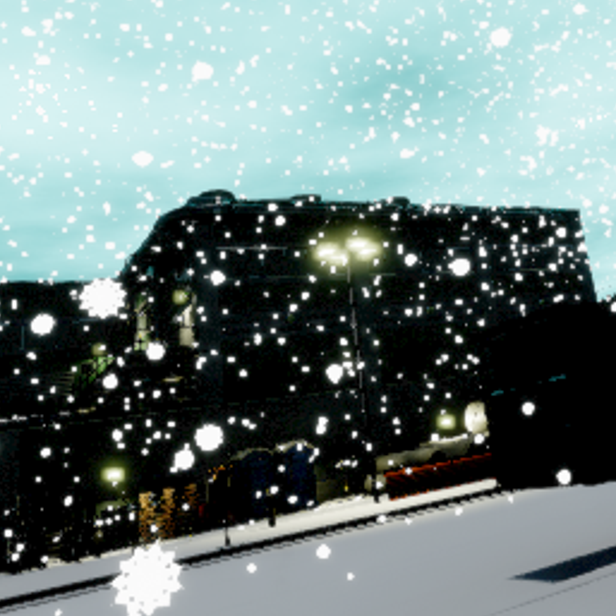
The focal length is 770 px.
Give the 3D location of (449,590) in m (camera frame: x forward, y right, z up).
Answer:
(11.75, 2.19, -4.08)

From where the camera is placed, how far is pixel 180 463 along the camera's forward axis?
3512 mm

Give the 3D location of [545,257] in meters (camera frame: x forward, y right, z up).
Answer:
(46.81, 15.16, 3.07)

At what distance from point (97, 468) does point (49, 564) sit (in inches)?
151

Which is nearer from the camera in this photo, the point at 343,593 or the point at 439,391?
the point at 343,593

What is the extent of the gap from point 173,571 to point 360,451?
3819 cm

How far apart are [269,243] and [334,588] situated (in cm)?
2756

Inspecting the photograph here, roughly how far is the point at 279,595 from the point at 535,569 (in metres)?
4.87

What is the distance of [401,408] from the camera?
4112 centimetres

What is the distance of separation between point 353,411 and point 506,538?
24362 millimetres

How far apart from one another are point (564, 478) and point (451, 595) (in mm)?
3044

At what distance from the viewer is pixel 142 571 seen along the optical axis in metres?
2.49

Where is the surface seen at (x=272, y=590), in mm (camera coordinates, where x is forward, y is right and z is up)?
(15536, -400, -5064)

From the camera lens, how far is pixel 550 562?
481 inches

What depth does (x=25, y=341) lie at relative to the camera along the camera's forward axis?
5164 cm

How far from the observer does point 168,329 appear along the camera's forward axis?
4459cm

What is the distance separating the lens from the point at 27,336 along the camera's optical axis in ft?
170

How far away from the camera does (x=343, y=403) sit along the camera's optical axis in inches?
1579

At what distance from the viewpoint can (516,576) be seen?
460 inches
